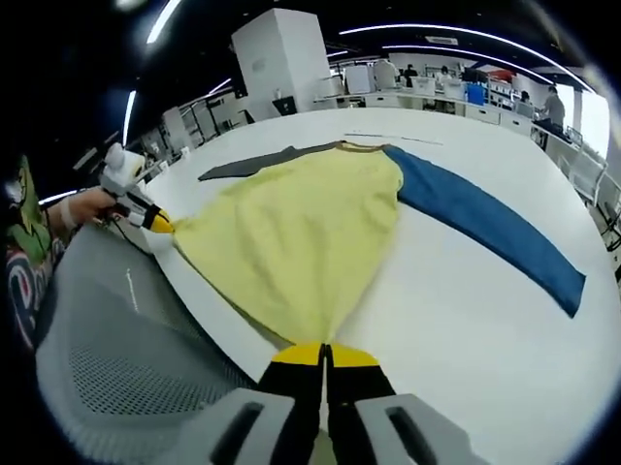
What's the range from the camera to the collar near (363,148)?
415 mm.
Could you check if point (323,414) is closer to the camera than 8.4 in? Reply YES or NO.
YES.
